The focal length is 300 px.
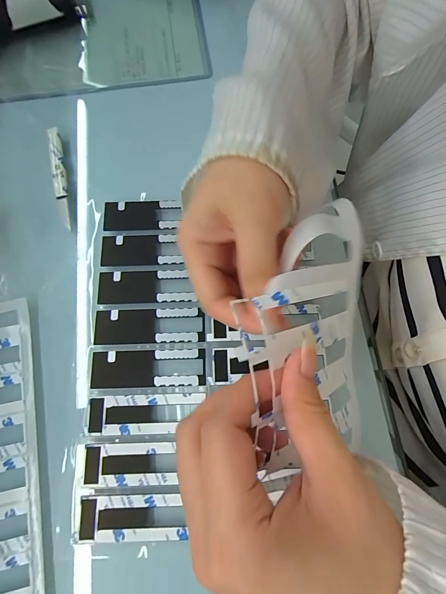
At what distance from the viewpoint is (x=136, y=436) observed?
0.216m

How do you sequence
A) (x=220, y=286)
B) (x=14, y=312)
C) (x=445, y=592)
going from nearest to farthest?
(x=445, y=592) < (x=220, y=286) < (x=14, y=312)

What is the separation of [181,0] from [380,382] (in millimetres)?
464

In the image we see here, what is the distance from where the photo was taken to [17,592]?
0.191 meters

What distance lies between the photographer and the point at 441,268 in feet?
0.695

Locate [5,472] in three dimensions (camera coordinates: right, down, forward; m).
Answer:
(-0.153, 0.123, 0.210)

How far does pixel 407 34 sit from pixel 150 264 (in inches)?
9.81

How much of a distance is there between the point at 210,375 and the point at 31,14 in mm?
394

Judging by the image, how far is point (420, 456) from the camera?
0.295 metres

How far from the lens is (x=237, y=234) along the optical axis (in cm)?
15.5

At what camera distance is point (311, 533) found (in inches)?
4.10

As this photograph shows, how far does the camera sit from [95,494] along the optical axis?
0.677 feet

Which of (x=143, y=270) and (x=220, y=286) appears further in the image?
(x=143, y=270)

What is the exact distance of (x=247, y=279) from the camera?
0.509ft

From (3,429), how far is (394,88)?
41.0 centimetres

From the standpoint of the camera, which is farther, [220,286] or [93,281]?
[93,281]

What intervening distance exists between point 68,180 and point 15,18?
0.186m

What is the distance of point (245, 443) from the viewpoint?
117 mm

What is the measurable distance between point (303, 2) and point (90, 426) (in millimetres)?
324

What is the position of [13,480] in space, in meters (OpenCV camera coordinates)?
(-0.146, 0.128, 0.209)

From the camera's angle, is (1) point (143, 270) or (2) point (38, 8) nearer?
(1) point (143, 270)

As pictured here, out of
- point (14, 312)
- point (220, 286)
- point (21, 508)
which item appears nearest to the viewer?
point (220, 286)

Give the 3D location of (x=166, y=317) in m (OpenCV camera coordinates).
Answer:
(-0.046, 0.017, 0.239)
